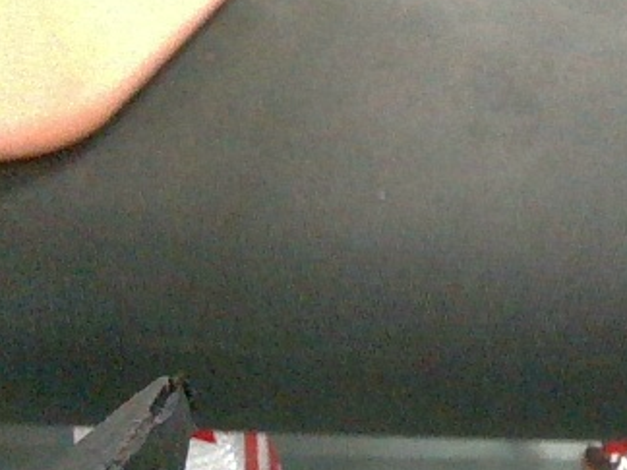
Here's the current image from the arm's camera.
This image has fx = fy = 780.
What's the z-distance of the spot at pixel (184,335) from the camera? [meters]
0.248
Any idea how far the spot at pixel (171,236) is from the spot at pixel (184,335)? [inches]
1.5
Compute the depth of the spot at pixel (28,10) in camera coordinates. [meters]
0.272
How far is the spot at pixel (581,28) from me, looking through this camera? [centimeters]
43.5
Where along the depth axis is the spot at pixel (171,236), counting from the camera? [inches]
10.6
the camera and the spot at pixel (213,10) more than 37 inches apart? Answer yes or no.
No.
